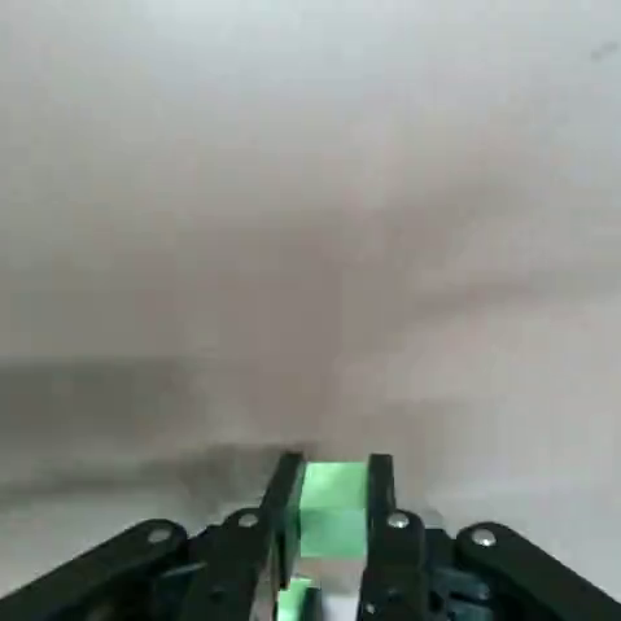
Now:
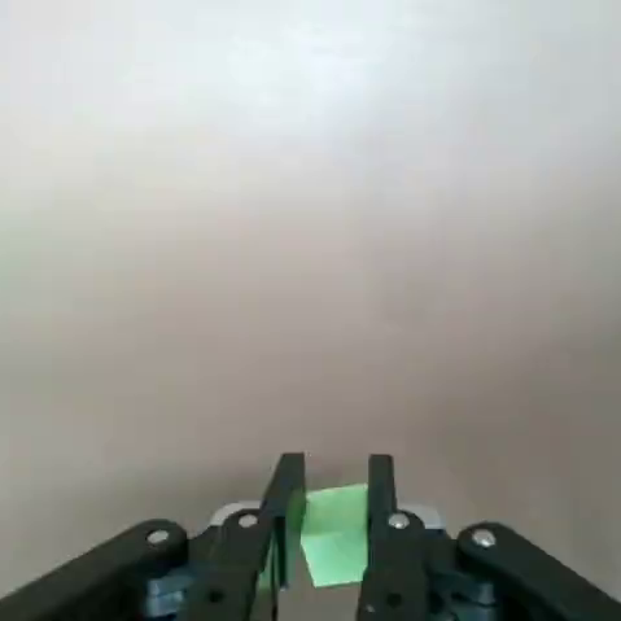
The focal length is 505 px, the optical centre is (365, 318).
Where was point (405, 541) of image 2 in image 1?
on the gripper
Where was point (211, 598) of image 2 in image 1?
on the gripper
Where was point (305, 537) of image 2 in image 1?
moved
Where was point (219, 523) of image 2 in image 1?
on the gripper
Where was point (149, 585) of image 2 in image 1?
on the gripper
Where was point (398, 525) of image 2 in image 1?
on the gripper
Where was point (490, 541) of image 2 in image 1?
on the gripper
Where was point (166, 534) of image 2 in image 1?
on the gripper
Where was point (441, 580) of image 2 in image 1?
on the gripper
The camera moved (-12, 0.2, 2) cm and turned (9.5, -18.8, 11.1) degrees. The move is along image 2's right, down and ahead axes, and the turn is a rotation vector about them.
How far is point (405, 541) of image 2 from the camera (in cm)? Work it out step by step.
Same point in image 1: it moves with the camera, so can't triangulate
Depth by eye ~ 10.1 cm
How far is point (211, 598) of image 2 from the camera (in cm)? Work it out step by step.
Same point in image 1: it moves with the camera, so can't triangulate
Depth by eye ~ 7.8 cm
